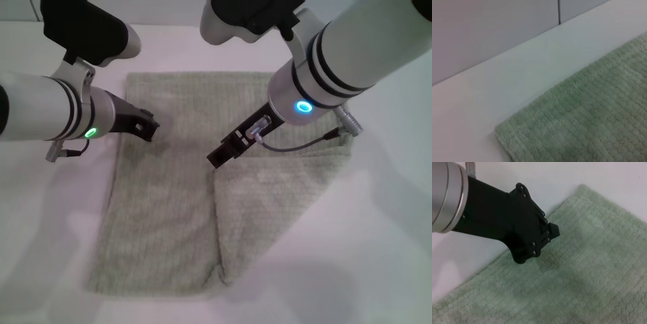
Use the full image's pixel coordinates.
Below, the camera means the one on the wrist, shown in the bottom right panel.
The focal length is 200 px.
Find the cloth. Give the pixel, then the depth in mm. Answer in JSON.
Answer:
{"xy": [583, 273], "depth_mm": 293}

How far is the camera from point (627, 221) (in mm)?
328

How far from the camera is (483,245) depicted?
0.32m

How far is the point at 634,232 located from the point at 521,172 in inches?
9.14

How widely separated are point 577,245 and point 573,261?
2.8cm

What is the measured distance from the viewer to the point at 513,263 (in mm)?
301

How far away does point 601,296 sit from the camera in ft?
0.91

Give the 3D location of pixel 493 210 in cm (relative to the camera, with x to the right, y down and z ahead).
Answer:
(-4.0, -2.8, 17.8)

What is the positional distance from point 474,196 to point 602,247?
0.695 ft

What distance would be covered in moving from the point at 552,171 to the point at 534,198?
0.245 feet

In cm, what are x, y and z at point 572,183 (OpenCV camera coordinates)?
(6.0, -11.1, 38.1)

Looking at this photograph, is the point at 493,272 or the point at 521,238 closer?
the point at 521,238

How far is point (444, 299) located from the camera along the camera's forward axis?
0.28 metres

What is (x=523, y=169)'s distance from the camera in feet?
1.31

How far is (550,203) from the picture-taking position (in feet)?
1.18

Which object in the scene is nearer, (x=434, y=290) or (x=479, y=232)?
(x=479, y=232)

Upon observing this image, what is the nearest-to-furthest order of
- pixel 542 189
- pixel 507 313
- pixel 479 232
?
1. pixel 479 232
2. pixel 507 313
3. pixel 542 189

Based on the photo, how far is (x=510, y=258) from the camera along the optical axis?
0.997 feet
